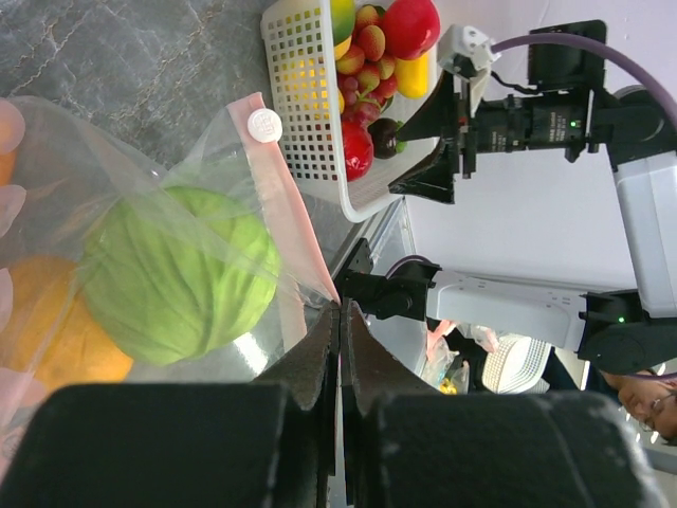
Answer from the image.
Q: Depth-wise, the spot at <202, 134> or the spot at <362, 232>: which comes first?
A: The spot at <202, 134>.
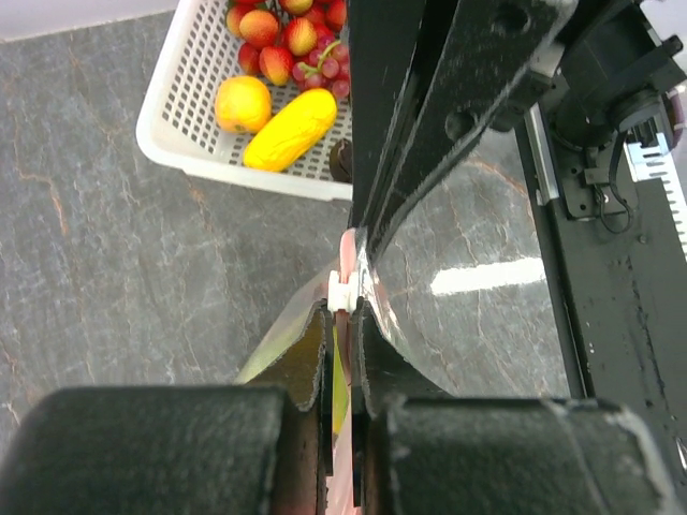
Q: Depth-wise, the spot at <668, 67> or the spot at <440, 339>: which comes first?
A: The spot at <668, 67>.
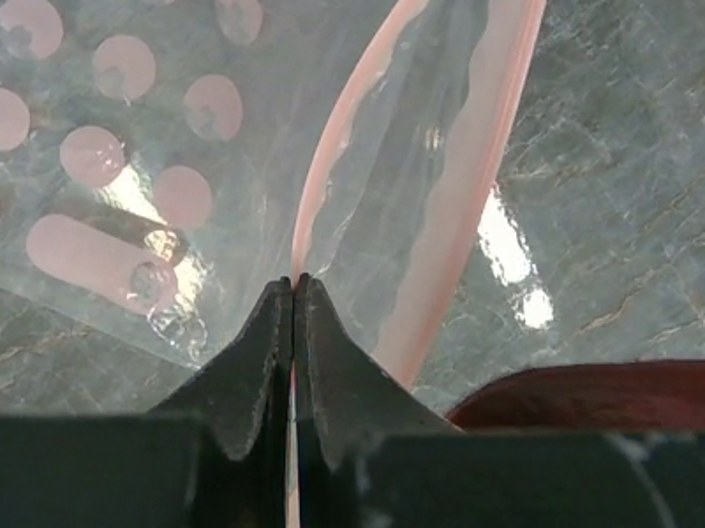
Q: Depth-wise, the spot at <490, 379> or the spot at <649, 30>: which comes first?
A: The spot at <649, 30>.
